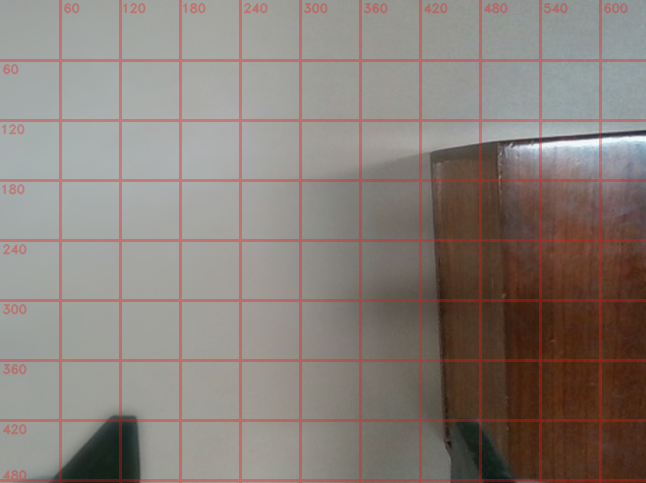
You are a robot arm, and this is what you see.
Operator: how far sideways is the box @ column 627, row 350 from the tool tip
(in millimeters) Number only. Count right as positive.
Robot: 241
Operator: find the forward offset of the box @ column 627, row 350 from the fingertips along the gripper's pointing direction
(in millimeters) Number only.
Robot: 243
